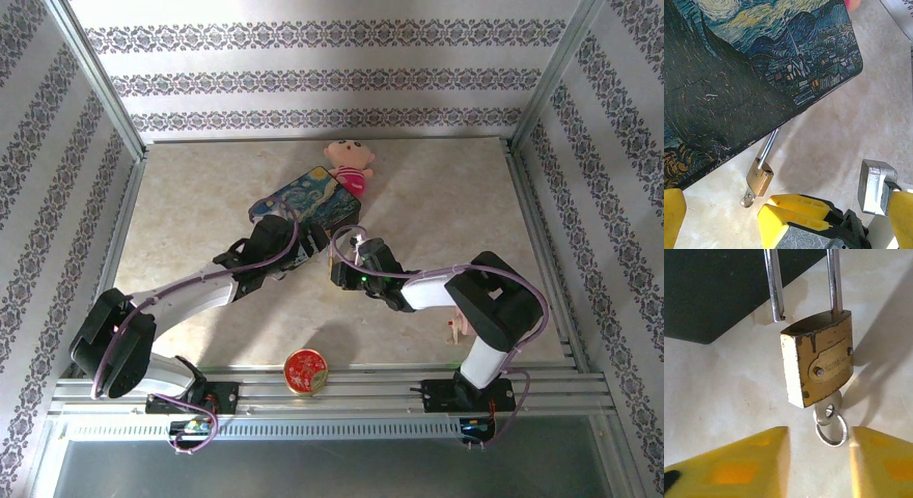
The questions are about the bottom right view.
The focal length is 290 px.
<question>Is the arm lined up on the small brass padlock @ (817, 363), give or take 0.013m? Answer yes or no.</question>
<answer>No.</answer>
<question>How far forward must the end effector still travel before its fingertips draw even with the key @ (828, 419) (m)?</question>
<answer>0.019m.</answer>
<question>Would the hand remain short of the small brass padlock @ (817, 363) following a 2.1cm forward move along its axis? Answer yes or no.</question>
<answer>No.</answer>
